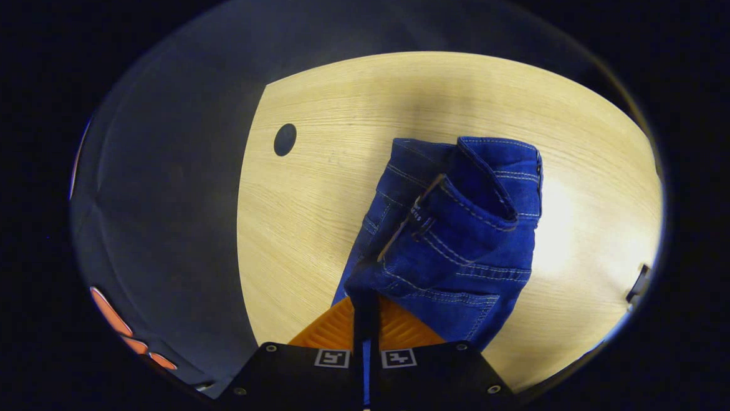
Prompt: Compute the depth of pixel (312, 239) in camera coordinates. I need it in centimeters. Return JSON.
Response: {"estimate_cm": 25.7}

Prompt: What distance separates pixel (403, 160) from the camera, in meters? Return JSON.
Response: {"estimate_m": 0.182}

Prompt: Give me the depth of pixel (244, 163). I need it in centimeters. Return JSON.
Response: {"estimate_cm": 36.2}

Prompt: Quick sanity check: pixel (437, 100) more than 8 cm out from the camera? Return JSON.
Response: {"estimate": true}

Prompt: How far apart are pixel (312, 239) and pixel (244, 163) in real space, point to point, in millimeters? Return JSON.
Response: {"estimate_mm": 265}

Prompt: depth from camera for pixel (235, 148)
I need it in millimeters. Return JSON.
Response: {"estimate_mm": 331}

